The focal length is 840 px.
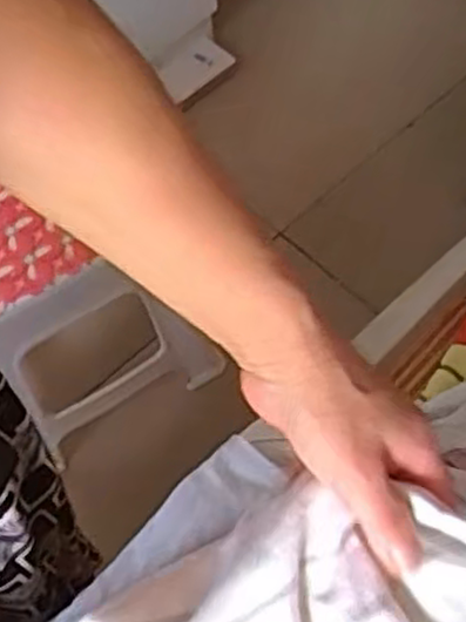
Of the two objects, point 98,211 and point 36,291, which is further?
point 36,291

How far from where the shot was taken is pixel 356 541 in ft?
1.156

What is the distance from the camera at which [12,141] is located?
0.300m

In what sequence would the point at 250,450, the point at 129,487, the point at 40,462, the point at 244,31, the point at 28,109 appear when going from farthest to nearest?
the point at 244,31, the point at 129,487, the point at 40,462, the point at 250,450, the point at 28,109

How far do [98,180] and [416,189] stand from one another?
3.452 feet

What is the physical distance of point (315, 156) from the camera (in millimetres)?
1396

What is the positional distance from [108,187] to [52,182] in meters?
0.020

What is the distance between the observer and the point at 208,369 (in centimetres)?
110.3

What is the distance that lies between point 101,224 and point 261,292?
67 mm

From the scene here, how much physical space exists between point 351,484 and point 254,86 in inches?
47.99

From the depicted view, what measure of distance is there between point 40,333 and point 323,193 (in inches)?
25.74

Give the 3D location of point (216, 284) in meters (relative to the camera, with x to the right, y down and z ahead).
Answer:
(-0.006, -0.010, 0.330)

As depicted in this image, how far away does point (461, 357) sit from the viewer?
1.891 feet

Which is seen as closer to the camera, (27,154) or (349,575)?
(27,154)

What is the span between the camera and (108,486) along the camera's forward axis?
1148 millimetres

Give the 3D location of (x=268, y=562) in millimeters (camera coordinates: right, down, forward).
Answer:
(14, 102, 333)

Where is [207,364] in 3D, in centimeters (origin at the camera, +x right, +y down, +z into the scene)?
(-3.3, 7.1, 109.9)

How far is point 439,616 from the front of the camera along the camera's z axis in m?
0.343

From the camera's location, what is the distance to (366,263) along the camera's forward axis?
4.334 feet

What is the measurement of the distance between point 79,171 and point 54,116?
0.86 inches

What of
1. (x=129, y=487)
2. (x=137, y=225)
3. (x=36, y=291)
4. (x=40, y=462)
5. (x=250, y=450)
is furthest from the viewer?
(x=129, y=487)

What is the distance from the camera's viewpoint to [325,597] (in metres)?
0.342

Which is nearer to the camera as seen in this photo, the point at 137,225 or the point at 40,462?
the point at 137,225
